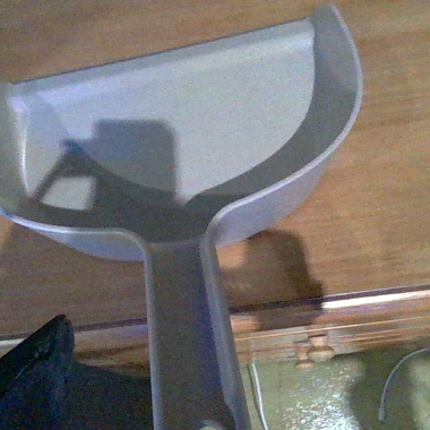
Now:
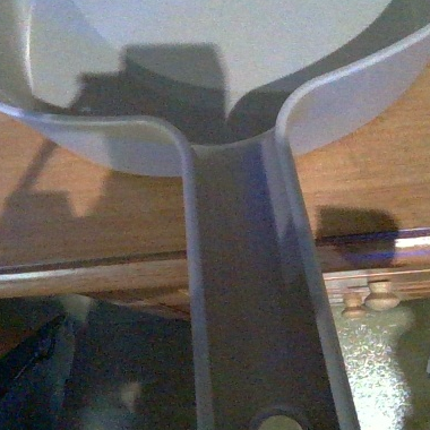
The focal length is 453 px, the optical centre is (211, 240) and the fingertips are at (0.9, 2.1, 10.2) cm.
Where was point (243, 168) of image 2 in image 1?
[186, 258]
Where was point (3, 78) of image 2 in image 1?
[7, 186]
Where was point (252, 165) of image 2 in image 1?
[192, 257]
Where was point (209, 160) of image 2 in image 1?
[161, 253]
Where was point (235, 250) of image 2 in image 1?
[180, 316]
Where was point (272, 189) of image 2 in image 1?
[205, 274]
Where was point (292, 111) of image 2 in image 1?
[215, 226]
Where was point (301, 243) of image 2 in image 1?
[222, 311]
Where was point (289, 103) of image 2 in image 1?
[215, 220]
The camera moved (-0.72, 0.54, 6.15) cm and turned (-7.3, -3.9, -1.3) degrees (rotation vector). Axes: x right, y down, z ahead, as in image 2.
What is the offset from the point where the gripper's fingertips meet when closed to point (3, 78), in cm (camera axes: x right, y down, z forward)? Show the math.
Same point in image 1: (7, 186)
Lens distortion: small
Corrected for the turn = (7, 186) rotated by (7.3, 3.9, 1.3) degrees = (41, 124)
Disparity in y = 124 − 78 = 46 px
Pixels from centre = 124 − 240 = -116 px
Depth = (focal length × move down − pixels from centre × move ahead) ÷ disparity = (453 × 0.54 − (-116) × 6.15) ÷ 46 = (244.62 − (-713.4)) ÷ 46 = 958.02 ÷ 46 = 20.8 cm
Right of the camera = (x − centre x) × depth ÷ focal length = (3 − 211) × 20.8 ÷ 453 = -9.6 cm
Down from the camera = (y − centre y) × depth ÷ focal length = (78 − 240) × 20.8 ÷ 453 = -7.4 cm
From the fingertips = (right, down, depth) − fingertips = (-9.6, -7.4, 20.8) − (0.9, 2.1, 10.2) = (-10.5, -9.5, 10.6) cm
Between the fingers? no
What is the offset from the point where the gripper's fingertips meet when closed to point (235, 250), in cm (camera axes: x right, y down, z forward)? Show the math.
Same point in image 1: (180, 316)
Lens distortion: small
Corrected for the turn = (180, 316) rotated by (7.3, 3.9, 1.3) degrees = (210, 257)
Disparity in x = 210 − 235 = -25 px
Pixels from centre = 210 − 211 = -1 px
Depth = (focal length × move right − pixels from centre × move ahead) ÷ disparity = (453 × (-0.72) − (-1) × 6.15) ÷ (-25) = (-326.16 − (-6.15)) ÷ (-25) = -320.01 ÷ (-25) = 12.8 cm
Right of the camera = (x − centre x) × depth ÷ focal length = (235 − 211) × 12.8 ÷ 453 = 0.7 cm
Down from the camera = (y − centre y) × depth ÷ focal length = (250 − 240) × 12.8 ÷ 453 = 0.3 cm
From the fingertips = (right, down, depth) − fingertips = (0.7, 0.3, 12.8) − (0.9, 2.1, 10.2) = (-0.2, -1.8, 2.6) cm
Between the fingers? no
